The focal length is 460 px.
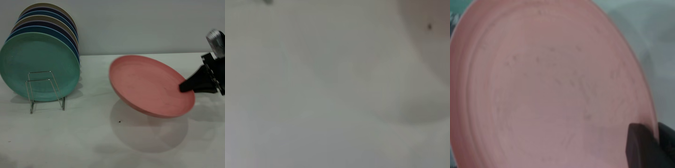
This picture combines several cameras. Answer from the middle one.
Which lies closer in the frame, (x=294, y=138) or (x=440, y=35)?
(x=294, y=138)

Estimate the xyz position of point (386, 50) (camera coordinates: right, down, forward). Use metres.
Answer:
(0.046, -0.032, 0.432)

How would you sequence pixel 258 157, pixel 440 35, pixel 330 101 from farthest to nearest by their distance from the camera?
pixel 440 35, pixel 330 101, pixel 258 157

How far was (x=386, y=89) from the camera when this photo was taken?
16.57 inches

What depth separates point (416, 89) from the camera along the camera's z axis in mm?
432

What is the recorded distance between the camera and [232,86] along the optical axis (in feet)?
1.224

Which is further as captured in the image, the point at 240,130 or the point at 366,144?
the point at 366,144

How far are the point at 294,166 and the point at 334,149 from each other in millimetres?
38

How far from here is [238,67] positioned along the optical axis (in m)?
0.379

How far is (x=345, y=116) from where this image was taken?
399 mm

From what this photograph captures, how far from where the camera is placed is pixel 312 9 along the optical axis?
0.416m

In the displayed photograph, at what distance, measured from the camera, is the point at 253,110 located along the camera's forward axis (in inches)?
14.70

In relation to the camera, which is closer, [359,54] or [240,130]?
[240,130]

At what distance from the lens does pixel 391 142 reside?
408mm

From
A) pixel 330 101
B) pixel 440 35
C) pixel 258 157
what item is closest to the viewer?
pixel 258 157

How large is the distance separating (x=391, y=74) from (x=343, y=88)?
5.2 centimetres

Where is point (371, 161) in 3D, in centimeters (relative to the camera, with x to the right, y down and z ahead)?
(3.0, 6.8, 39.7)

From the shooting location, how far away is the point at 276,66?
1.279 ft

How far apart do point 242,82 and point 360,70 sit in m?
0.105

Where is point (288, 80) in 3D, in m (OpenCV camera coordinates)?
(-0.041, -0.003, 0.391)

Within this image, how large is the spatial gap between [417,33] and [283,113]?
15.9cm

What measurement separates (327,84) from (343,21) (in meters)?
0.064

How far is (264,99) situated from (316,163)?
6.7 cm
